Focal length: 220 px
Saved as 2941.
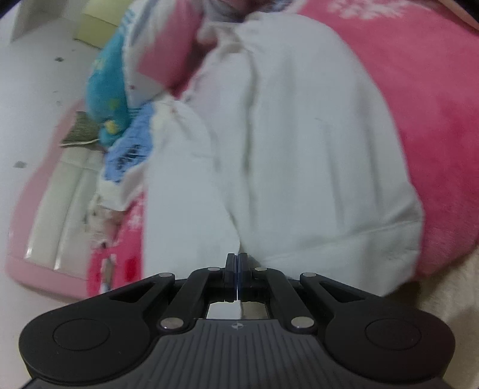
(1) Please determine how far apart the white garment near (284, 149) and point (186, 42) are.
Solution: 23.7in.
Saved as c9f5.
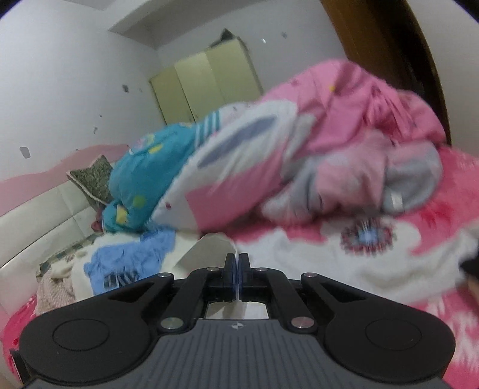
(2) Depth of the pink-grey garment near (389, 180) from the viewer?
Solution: 16.7in.
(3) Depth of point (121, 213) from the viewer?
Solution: 27.9in.
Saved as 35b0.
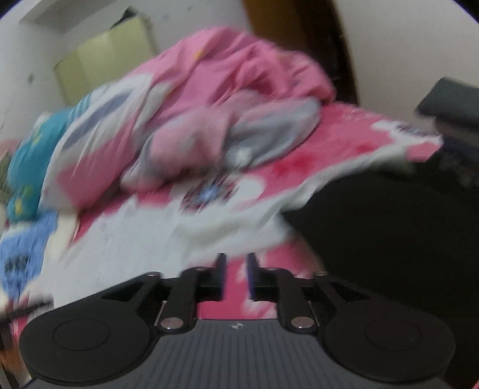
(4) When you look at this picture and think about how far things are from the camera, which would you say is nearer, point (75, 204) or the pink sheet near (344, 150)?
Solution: The pink sheet near (344, 150).
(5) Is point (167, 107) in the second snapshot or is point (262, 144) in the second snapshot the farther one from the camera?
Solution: Point (167, 107) in the second snapshot.
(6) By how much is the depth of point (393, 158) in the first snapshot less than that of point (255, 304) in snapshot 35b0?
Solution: 4.7in.
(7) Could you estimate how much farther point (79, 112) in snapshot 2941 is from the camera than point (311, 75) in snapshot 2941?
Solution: 38.1in.
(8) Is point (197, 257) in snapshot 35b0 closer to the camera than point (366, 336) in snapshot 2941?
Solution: Nope.
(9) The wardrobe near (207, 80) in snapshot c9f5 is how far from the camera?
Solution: 72.4in.
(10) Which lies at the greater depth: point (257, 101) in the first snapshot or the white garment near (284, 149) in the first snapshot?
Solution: Point (257, 101) in the first snapshot.
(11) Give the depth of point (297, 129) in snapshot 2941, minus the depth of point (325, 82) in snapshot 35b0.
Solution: -22.4in.
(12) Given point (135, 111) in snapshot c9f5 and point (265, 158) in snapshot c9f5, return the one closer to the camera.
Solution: Point (265, 158) in snapshot c9f5.
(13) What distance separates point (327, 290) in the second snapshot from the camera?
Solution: 2.8in.
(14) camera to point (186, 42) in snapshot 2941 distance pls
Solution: 20.5in.
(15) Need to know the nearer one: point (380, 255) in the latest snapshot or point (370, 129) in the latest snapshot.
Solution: Point (380, 255) in the latest snapshot.
